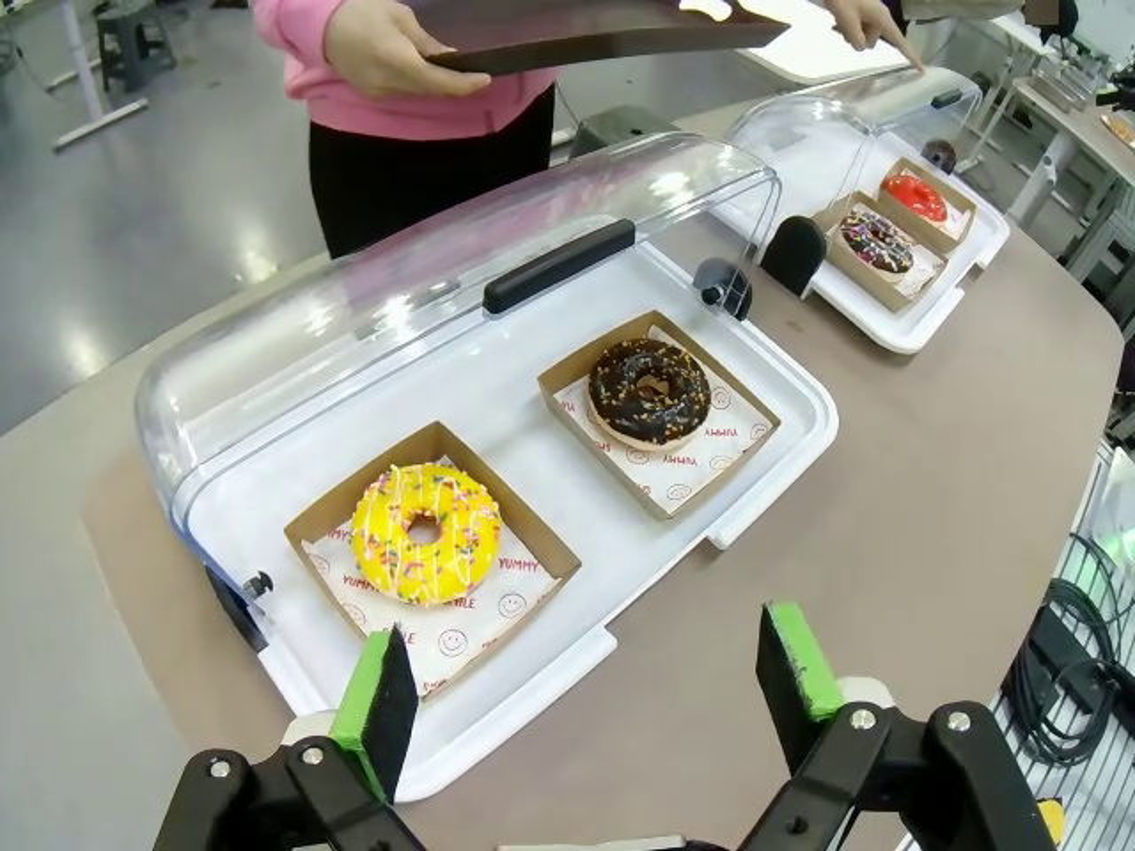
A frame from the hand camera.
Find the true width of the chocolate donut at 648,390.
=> Maybe 0.093 m.
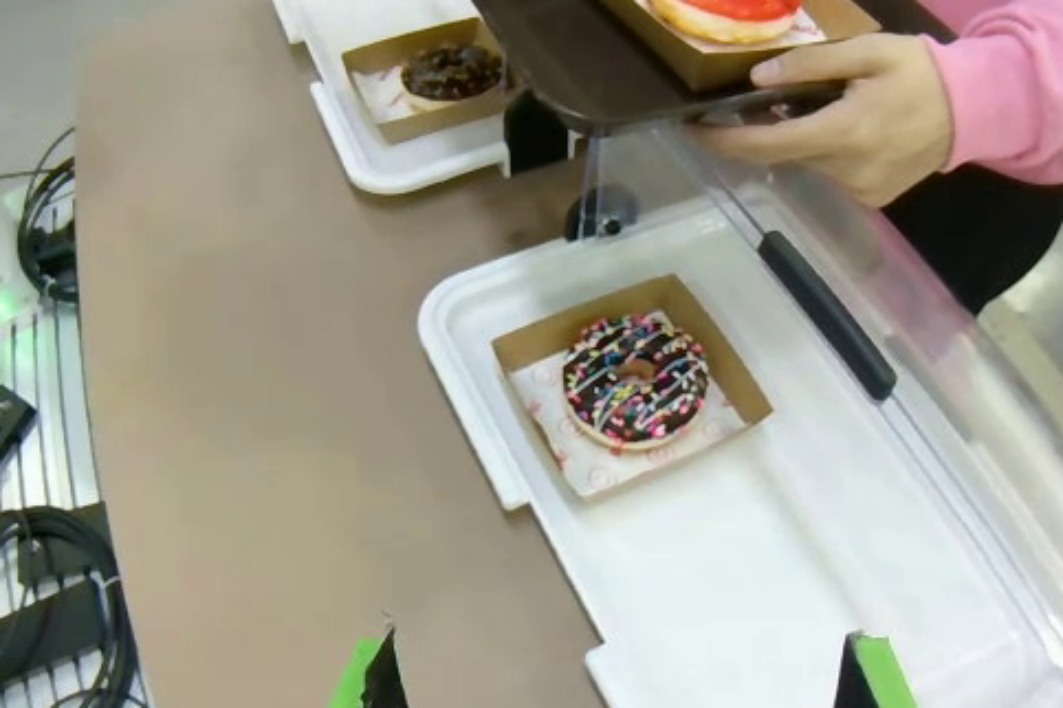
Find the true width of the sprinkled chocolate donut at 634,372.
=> Maybe 0.091 m.
